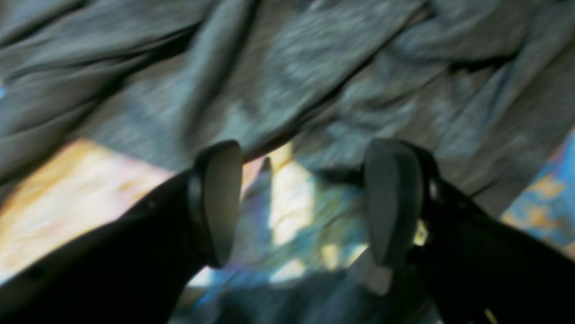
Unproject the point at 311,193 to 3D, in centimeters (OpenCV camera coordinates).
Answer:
(1.3, 1.7, 15.6)

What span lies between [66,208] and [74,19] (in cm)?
10.0

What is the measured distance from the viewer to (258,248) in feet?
0.52

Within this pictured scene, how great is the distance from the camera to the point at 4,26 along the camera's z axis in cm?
17.7

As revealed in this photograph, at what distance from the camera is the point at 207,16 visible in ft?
0.56

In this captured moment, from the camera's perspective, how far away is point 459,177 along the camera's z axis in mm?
139

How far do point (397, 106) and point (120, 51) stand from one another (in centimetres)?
14.8

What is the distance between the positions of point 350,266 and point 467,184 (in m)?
0.07

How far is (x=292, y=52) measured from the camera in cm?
17.0

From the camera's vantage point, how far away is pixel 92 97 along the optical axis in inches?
6.73

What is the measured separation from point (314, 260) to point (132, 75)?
141mm

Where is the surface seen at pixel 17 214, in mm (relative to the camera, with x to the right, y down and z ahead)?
(-140, 28, 166)

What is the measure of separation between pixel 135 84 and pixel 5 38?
72 millimetres

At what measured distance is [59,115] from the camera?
6.74 inches

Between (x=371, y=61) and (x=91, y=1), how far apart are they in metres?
0.15

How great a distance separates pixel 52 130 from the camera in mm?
171

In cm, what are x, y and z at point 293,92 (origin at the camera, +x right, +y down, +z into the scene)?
(0.4, -3.7, 16.3)

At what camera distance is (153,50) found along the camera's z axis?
17.0 centimetres
